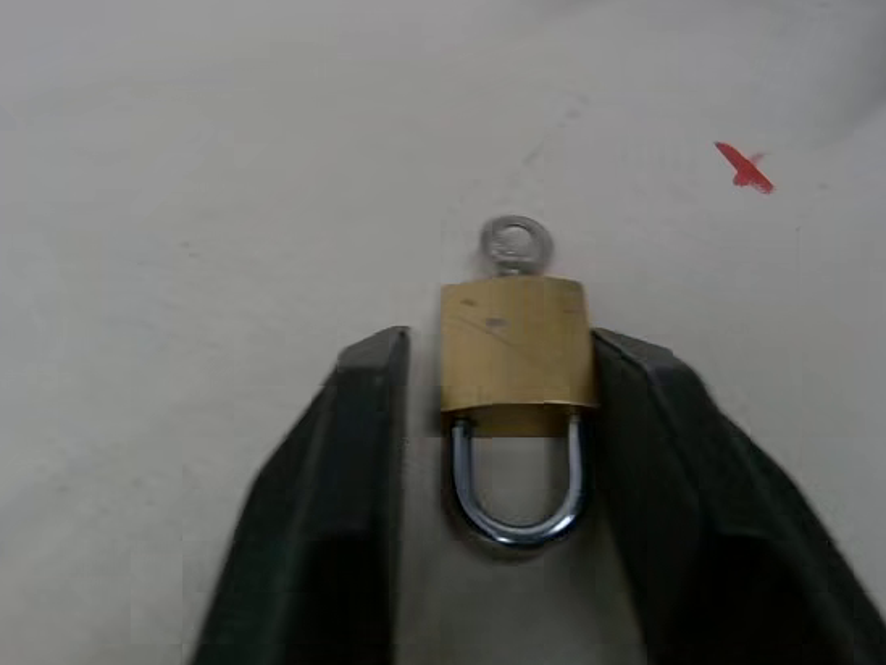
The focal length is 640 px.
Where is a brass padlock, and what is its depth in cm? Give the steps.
Position in the image: (517, 373)
Endpoints: (441, 381), (593, 381)
Size in the image = 593 − 441 = 152 px
Real size ≈ 2.4 cm
Depth = focal length × real size / size in the image = 640 × 2.4 / 152 = 10.1 cm
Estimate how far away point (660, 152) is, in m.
0.13
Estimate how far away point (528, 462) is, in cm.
9.7
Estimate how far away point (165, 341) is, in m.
0.11
